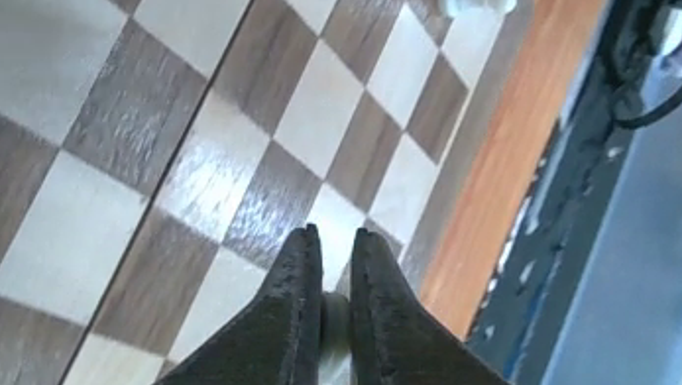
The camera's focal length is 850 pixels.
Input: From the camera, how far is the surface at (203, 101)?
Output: Approximately 19.9 centimetres.
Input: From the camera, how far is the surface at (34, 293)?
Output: Approximately 17.4 centimetres.
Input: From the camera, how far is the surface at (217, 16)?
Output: Approximately 19.5 centimetres.
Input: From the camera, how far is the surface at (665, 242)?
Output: Approximately 69.4 centimetres.
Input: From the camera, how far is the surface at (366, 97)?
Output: Approximately 25.4 centimetres.
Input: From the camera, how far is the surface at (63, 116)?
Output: Approximately 16.9 centimetres.
